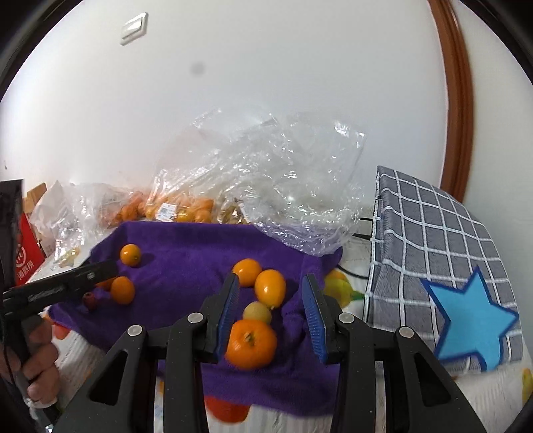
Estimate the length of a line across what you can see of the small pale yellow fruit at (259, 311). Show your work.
Actual size ~ 2.5 cm
Endpoints: (244, 309), (271, 314)
Apparent size = sqrt((271 - 244)**2 + (314 - 309)**2) = 27 px
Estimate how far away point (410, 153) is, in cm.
37.5
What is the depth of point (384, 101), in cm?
32.9
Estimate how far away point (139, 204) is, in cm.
41.0
